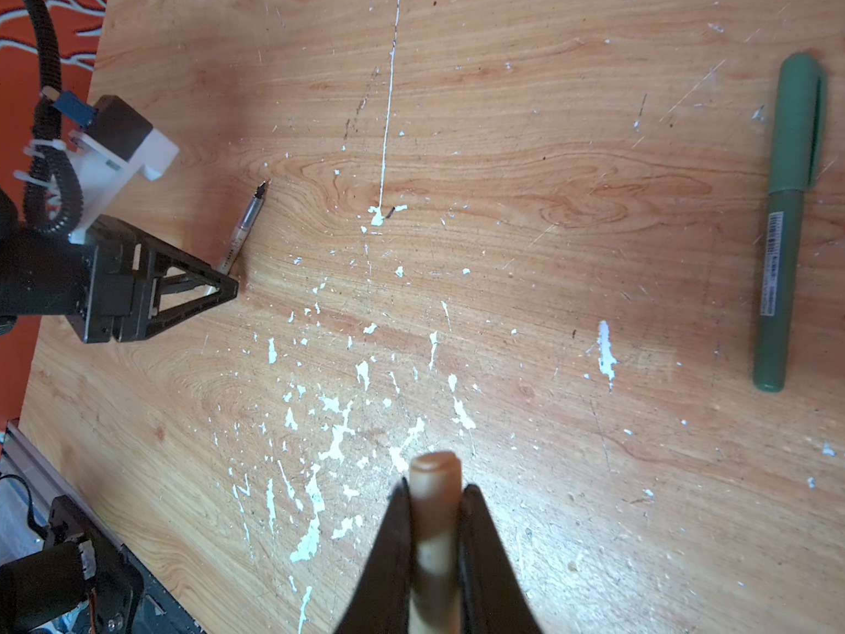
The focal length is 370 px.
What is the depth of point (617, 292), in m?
0.20
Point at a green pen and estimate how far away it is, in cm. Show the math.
Pixel: (801, 81)
Edges: (771, 391), (805, 54)
Span in pixels = √((805 − 771)² + (391 − 54)²) = 339 px
True span ≈ 13.9 cm
Depth = focal length × true span ÷ span in pixels = 370 × 13.9 ÷ 339 = 15.2 cm
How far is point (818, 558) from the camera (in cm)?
15.3
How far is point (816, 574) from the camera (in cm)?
15.3
